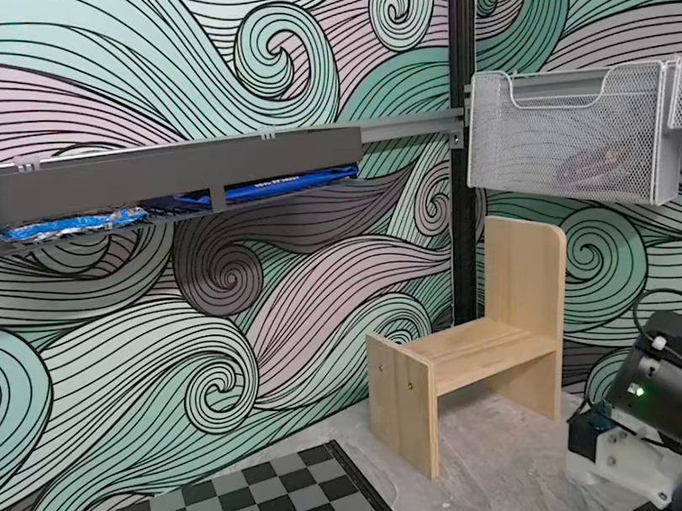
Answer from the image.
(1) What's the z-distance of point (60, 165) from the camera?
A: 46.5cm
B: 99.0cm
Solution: A
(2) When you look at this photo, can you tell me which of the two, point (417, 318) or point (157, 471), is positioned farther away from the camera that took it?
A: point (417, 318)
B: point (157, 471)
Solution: A
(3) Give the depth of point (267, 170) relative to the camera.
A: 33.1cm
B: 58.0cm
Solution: B
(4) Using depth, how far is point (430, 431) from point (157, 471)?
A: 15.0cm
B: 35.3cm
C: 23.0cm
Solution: B
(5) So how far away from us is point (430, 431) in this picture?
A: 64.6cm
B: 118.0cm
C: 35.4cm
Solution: A
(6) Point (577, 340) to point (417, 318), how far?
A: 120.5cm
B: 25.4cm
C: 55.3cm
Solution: B
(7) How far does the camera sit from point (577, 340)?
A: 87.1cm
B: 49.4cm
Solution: A
